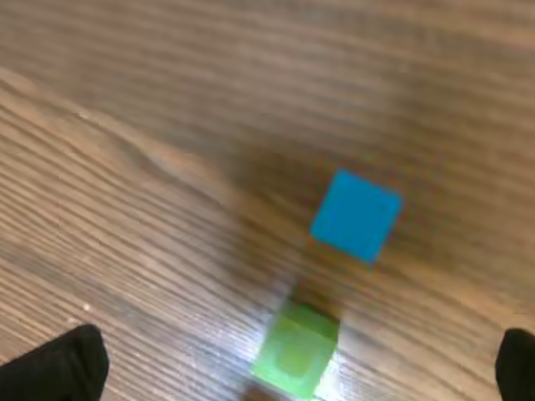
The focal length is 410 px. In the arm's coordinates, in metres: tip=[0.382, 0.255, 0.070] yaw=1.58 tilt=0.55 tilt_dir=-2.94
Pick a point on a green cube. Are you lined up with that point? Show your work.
Green cube: pixel (298, 348)
Spot straight below the gripper: (322, 302)
Error right in the image ≈ -0.007 m
Error up in the image ≈ -0.014 m
Image right, in the arm's axes = (cos(yaw), sin(yaw)) = (cos(1.58), sin(1.58)) = (-0.009, 1.000)
Image up, in the arm's axes = (-sin(yaw), cos(yaw)) = (-1.000, -0.009)
Move = error right × image right + error up × image up = -0.007 × (-0.009, 1.000) + (-0.014) × (-1.000, -0.009) = (0.014, -0.007) m
Goal = tip + move = (0.382, 0.255) + (0.014, -0.007) = (0.396, 0.248) m
Distance to move = √(0.014² + (-0.007)²) = 0.016 m
Lined up (within 0.02 m)? 0.016 < 0.02, so yes
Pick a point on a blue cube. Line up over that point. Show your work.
Blue cube: pixel (357, 214)
Spot straight below the gripper: (322, 302)
Error right in the image ≈ 0.014 m
Error up in the image ≈ 0.037 m
Image right, in the arm's axes = (cos(yaw), sin(yaw)) = (cos(1.58), sin(1.58)) = (-0.009, 1.000)
Image up, in the arm's axes = (-sin(yaw), cos(yaw)) = (-1.000, -0.009)
Move = error right × image right + error up × image up = 0.014 × (-0.009, 1.000) + 0.037 × (-1.000, -0.009) = (-0.037, 0.014) m
Goal = tip + move = (0.382, 0.255) + (-0.037, 0.014) = (0.345, 0.269) m
Distance to move = √((-0.037)² + 0.014²) = 0.040 m
Already lined up (within 0.02 m)? 0.040 ≥ 0.02, so no
